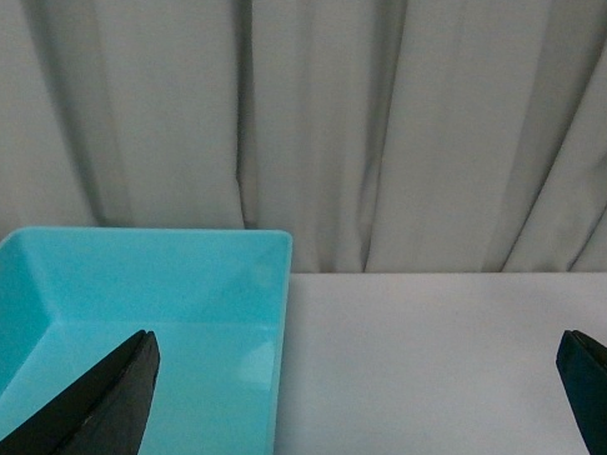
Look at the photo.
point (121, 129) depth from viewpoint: 17.2 inches
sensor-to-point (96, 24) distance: 15.4 inches
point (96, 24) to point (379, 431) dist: 15.1 inches
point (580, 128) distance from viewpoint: 17.0 inches
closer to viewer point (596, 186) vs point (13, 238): point (13, 238)
